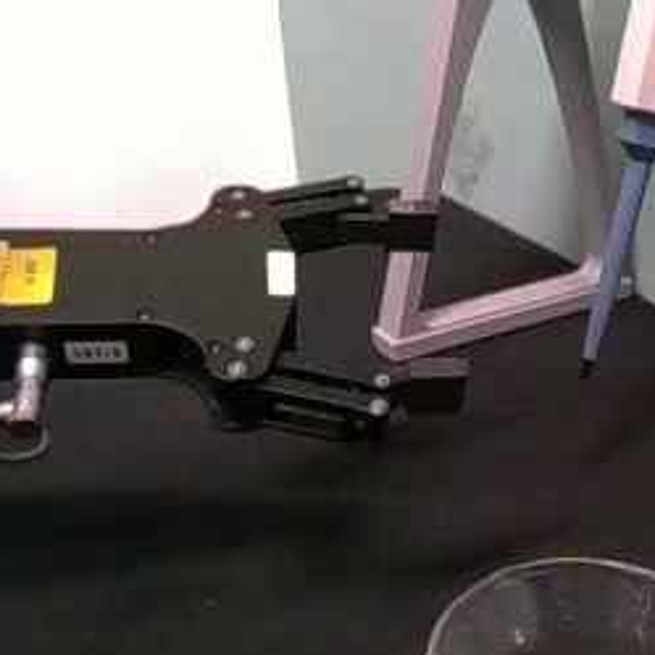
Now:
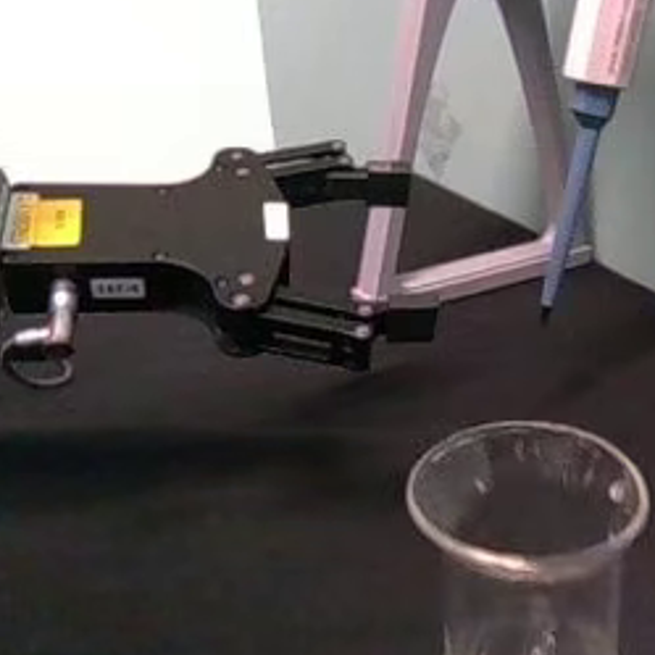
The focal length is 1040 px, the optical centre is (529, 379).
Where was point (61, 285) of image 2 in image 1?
[30, 350]
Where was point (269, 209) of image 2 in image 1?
[273, 259]
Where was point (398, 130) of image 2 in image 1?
[423, 156]
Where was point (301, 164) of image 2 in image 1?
[311, 204]
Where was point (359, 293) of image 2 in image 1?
[378, 336]
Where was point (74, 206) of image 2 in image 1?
[48, 256]
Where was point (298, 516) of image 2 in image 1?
[306, 600]
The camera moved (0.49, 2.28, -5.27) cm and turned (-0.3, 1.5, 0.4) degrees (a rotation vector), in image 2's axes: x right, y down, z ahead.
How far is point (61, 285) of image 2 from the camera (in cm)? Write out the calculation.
Match in image 1: (30, 350)
Lens distortion: small
Corrected for the turn = (30, 350) rotated by (0.3, -1.5, -0.4) degrees = (-4, 348)
Shift in x = -4 - 61 = -65 px
Pixels from centre = -4 - 529 = -533 px
Depth = (focal length × move right - pixels from centre × move ahead) / shift = (1040 × 0.49 - (-533) × (-5.27)) / (-65) = (509.6 - 2808.91) / (-65) = -2299.31 / (-65) = 35.4 cm
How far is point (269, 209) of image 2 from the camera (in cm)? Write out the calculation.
Match in image 1: (273, 259)
Lens distortion: small
Corrected for the turn = (273, 259) rotated by (0.3, -1.5, -0.4) degrees = (243, 255)
Shift in y = 255 - 209 = 46 px
Pixels from centre = 255 - 379 = -124 px
Depth = (focal length × move down - pixels from centre × move ahead) / shift = (1040 × 2.28 - (-124) × (-5.27)) / 46 = (2371.2 - 653.48) / 46 = 1717.72 / 46 = 37.3 cm
